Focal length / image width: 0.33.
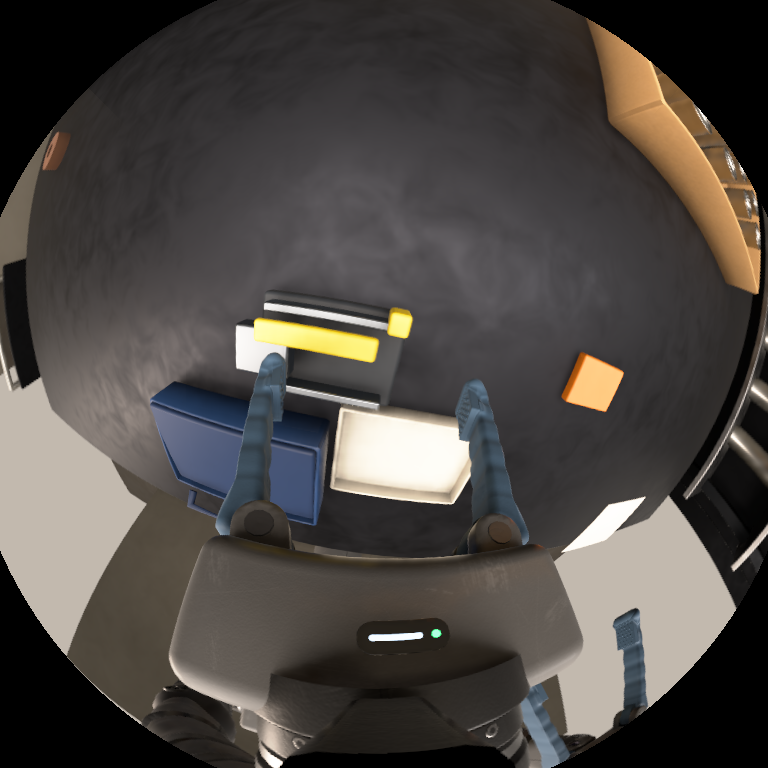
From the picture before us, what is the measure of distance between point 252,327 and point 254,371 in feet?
0.123

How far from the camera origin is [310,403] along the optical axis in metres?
0.257

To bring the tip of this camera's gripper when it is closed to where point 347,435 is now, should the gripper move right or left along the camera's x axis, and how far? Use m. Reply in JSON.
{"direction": "left", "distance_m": 0.033}

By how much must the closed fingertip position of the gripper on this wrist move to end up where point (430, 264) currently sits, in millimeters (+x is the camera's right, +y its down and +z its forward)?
(46, -102, 20)

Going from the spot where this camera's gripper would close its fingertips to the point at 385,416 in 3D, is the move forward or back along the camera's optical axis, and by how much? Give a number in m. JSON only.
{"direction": "forward", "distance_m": 0.060}

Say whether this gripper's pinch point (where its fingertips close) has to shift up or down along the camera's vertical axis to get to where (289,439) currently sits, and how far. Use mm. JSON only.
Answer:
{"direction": "down", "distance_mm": 51}

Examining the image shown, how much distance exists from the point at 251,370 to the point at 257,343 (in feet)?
0.083

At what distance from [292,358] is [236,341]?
0.050 metres

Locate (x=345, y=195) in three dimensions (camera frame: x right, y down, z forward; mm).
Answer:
(-32, -159, 170)

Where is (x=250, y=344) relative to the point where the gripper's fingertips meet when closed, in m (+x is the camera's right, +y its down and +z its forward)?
(-0.101, -0.032, 0.004)

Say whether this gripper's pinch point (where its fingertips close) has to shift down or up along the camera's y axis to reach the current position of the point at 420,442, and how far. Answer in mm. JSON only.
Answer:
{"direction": "down", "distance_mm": 64}

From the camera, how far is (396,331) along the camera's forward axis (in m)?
0.179

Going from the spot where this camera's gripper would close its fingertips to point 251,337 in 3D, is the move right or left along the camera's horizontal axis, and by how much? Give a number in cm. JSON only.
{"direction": "left", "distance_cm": 9.8}

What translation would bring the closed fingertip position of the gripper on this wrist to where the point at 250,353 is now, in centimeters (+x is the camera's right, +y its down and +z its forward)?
(-10.2, -2.5, 0.8)

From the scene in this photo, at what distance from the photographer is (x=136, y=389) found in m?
0.255

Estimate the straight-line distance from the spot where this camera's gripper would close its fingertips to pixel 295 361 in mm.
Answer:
88

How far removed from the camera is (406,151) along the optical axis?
5.91 inches

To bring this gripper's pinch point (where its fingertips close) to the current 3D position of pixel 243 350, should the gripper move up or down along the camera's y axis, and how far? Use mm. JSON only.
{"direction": "up", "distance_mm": 28}

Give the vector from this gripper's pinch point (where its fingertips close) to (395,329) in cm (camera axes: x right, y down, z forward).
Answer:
(1.5, -4.0, 0.1)

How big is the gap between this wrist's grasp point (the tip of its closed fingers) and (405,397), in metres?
0.081
